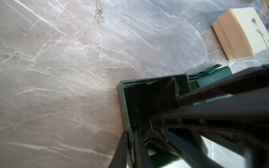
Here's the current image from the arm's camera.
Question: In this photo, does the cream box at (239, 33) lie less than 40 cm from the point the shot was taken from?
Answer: Yes

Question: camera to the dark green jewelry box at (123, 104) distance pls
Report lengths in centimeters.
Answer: Around 10.3 cm.

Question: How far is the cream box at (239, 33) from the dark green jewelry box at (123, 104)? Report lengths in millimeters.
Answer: Looks like 238 mm.

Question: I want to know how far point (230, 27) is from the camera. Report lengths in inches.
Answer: Maybe 7.0 in.

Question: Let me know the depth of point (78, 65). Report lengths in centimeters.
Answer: Estimated at 11.5 cm.

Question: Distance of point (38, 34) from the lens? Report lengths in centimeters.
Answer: Looks like 10.8 cm.

